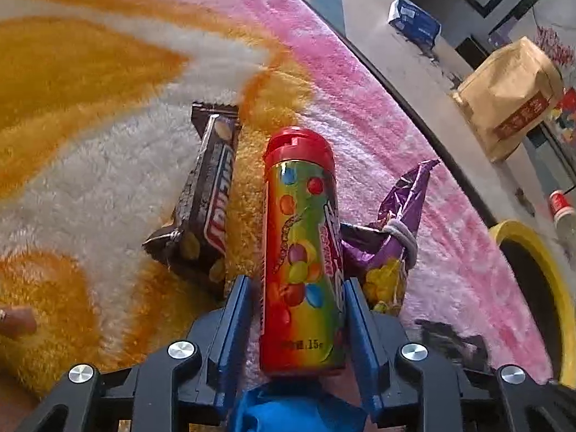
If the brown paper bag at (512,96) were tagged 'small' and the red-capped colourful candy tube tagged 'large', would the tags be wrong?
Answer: yes
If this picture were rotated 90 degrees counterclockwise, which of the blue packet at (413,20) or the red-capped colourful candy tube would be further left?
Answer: the blue packet
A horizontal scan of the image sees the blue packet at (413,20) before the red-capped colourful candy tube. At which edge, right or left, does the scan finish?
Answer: left
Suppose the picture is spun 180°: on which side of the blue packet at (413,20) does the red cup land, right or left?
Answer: left
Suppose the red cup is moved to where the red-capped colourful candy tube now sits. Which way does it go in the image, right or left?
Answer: left
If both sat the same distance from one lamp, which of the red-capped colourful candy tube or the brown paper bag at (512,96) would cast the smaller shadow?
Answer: the red-capped colourful candy tube
